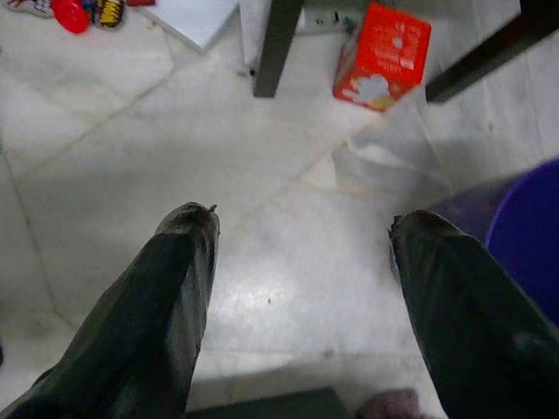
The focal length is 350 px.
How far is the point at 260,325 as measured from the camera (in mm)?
617

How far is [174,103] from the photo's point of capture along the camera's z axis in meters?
0.615

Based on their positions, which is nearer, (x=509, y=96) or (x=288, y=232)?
(x=288, y=232)

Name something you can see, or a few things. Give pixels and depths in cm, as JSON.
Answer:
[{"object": "red box", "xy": [382, 55], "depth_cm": 55.5}]

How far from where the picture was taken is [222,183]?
2.037 feet

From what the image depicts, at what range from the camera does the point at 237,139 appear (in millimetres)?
629

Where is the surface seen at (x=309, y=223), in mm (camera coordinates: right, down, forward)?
(54, 30, 642)

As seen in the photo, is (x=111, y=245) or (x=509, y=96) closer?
(x=111, y=245)

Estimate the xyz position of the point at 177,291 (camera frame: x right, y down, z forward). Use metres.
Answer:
(-0.018, 0.015, 0.063)

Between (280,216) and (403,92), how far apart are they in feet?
0.978

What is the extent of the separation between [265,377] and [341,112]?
0.500m

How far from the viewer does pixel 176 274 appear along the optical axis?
6.5cm

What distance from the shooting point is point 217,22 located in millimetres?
612

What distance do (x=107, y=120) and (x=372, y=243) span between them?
0.519m

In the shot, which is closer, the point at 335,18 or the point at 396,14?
the point at 396,14

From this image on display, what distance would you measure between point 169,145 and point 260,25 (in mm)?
250

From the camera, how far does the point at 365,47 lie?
1.818 feet

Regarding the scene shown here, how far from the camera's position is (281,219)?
63.4cm
